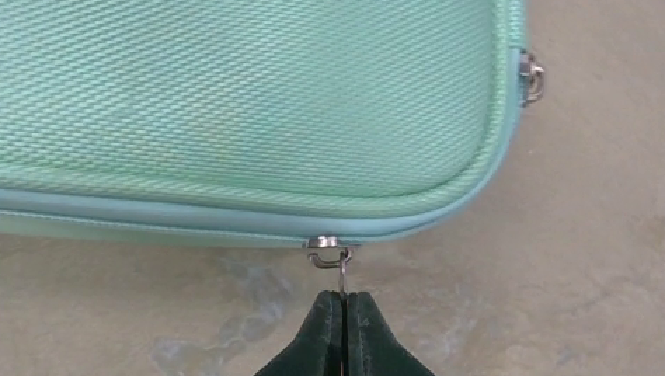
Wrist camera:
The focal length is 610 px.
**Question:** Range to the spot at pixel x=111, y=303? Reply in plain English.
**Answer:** Maybe 205 millimetres.

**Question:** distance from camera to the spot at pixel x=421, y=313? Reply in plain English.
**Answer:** 237 millimetres from the camera.

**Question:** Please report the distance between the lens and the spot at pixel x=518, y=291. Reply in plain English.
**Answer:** Close to 251 millimetres.

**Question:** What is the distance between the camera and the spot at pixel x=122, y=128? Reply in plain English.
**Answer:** Roughly 124 millimetres.

